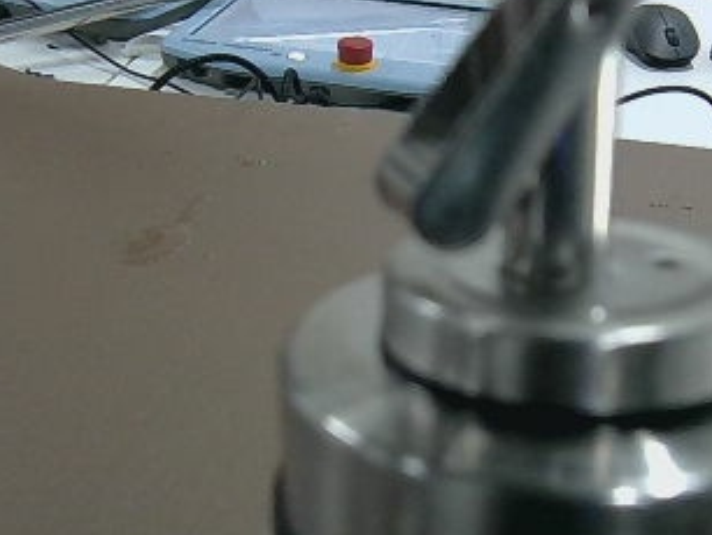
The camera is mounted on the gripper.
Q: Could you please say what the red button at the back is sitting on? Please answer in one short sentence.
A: The red button is on a yellow base.
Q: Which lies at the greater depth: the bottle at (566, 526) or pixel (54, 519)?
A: pixel (54, 519)
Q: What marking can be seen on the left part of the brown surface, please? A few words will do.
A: A faint reddish-brown smudge
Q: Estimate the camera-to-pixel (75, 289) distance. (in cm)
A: around 44.6 centimeters
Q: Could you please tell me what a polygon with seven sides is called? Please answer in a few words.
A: A heptagon
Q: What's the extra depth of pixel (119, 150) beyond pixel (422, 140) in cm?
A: around 37.9 centimeters
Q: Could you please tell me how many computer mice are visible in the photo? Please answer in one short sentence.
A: There is one computer mouse.
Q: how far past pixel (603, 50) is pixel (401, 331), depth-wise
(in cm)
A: around 3.5 centimeters
